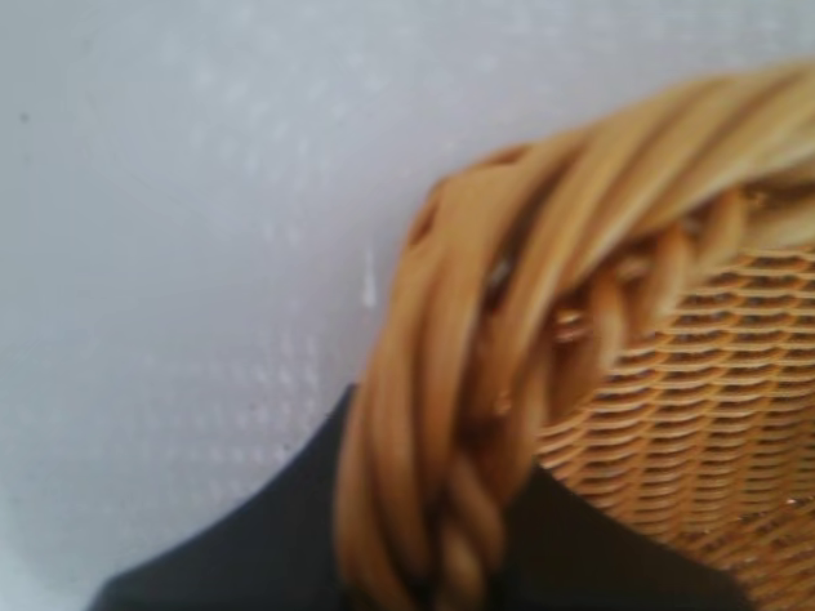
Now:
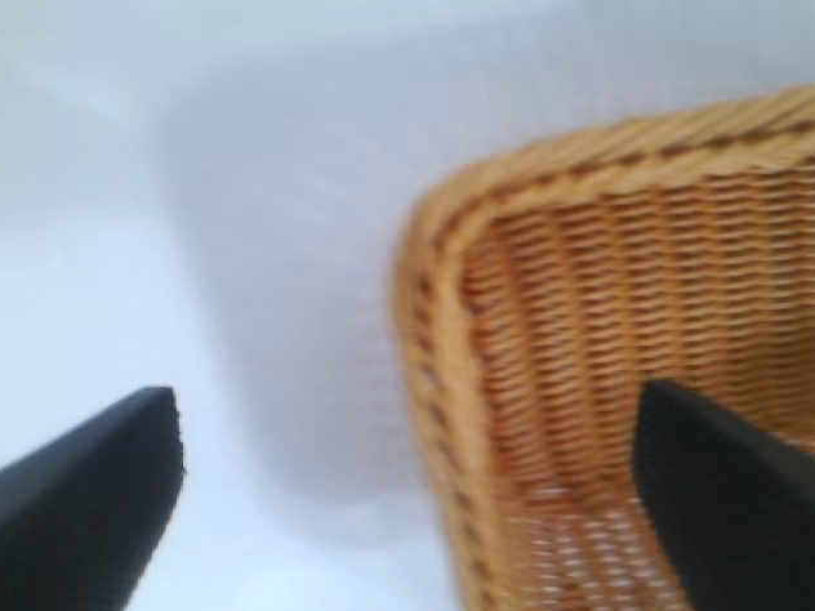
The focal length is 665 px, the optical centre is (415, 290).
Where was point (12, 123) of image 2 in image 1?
out of view
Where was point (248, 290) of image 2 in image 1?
out of view
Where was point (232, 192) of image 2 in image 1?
out of view
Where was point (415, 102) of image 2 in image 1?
out of view
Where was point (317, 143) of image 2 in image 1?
out of view
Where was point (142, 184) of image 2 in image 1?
out of view
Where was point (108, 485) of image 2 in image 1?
on the gripper
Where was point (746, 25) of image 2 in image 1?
out of view
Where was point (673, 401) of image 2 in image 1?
on the gripper
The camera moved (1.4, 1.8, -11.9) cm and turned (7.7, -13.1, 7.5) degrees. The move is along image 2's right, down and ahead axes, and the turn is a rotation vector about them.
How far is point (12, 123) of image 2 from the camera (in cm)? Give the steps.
Same point in image 1: out of view, so can't triangulate
Depth ≈ 22.3 cm
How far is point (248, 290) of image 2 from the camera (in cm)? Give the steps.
Same point in image 1: out of view, so can't triangulate
Depth ≈ 25.4 cm
